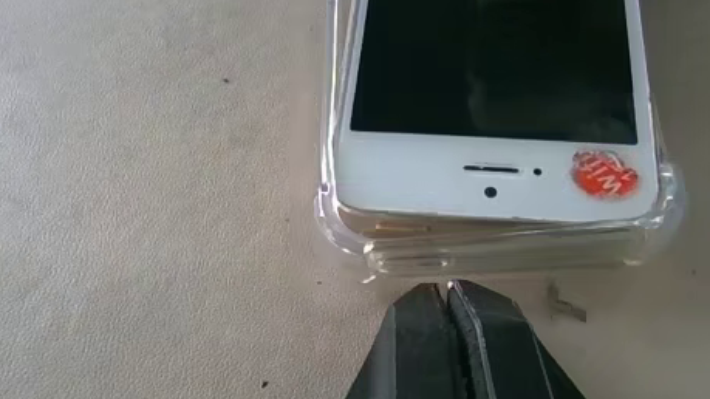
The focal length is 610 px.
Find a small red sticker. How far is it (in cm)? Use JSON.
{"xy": [605, 173], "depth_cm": 10.2}
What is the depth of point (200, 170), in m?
0.12
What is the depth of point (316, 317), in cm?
10.8
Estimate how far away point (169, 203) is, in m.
0.12
